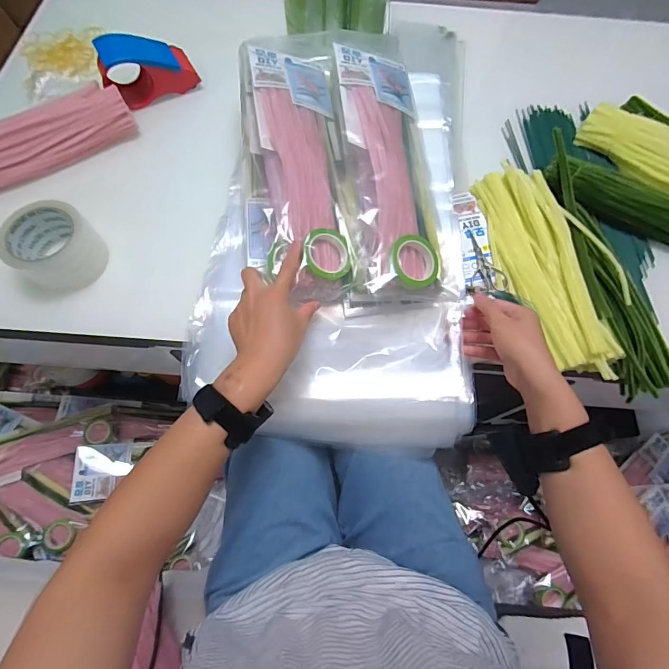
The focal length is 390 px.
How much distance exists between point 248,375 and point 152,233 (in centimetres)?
61.6

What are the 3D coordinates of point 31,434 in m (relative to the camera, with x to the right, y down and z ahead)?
(-0.670, 0.221, 0.853)

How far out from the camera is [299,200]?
453 millimetres

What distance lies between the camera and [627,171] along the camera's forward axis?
61.2 centimetres

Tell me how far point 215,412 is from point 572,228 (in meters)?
0.52

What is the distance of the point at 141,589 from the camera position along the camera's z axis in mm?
289

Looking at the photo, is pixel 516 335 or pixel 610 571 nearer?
pixel 610 571

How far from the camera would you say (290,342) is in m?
0.38

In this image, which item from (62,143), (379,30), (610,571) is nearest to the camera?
(610,571)

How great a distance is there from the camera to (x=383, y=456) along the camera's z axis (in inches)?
18.45

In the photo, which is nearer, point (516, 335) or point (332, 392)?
point (516, 335)

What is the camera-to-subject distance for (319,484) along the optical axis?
0.52 meters

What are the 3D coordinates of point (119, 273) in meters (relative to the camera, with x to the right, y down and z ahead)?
(-0.439, -0.125, 0.787)

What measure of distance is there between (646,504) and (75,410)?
1.31 meters

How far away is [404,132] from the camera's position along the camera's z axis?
1.648 ft

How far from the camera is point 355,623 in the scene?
0.35 m

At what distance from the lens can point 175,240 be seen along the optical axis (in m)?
0.87

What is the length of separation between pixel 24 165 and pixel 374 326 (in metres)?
0.60

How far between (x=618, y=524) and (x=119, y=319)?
2.860ft

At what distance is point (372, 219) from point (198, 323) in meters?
0.25

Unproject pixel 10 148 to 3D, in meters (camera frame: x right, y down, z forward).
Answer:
(-0.485, -0.278, 0.576)

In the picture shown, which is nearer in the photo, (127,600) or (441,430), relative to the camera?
(127,600)

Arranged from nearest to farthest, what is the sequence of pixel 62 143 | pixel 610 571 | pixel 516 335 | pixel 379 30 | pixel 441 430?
pixel 610 571
pixel 516 335
pixel 441 430
pixel 62 143
pixel 379 30
